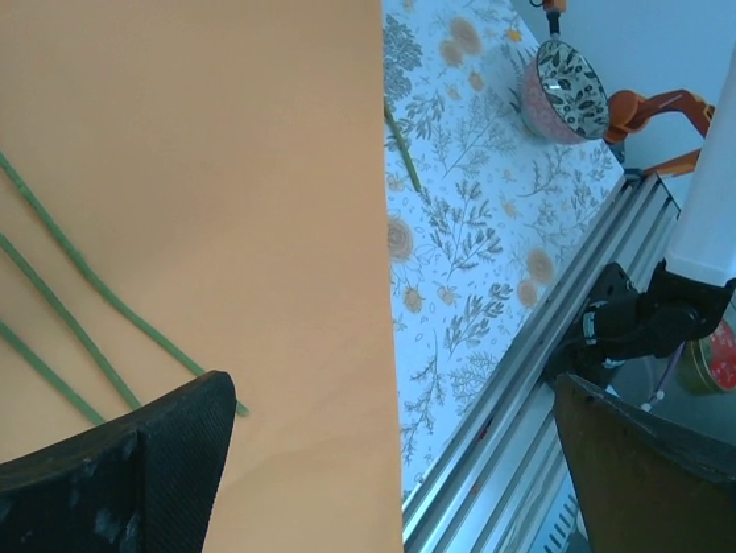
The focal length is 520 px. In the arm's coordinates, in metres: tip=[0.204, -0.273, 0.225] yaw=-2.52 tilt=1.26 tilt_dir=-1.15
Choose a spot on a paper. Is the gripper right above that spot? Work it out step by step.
Paper: at (198, 137)
Spot straight below the gripper: (214, 443)
Error right in the image ≈ -0.038 m
Error up in the image ≈ 0.209 m
Image right, in the arm's axes = (cos(yaw), sin(yaw)) = (cos(-2.52), sin(-2.52)) = (-0.813, -0.582)
Image up, in the arm's axes = (-sin(yaw), cos(yaw)) = (0.582, -0.813)
Move = error right * image right + error up * image up = -0.038 * (-0.813, -0.582) + 0.209 * (0.582, -0.813) = (0.153, -0.148) m
Goal = tip + move = (0.204, -0.273) + (0.153, -0.148) = (0.357, -0.421) m
Length of the move = sqrt(0.153^2 + (-0.148)^2) = 0.213 m
Lined up (within 0.02 m)? 0.213 >= 0.02, so no
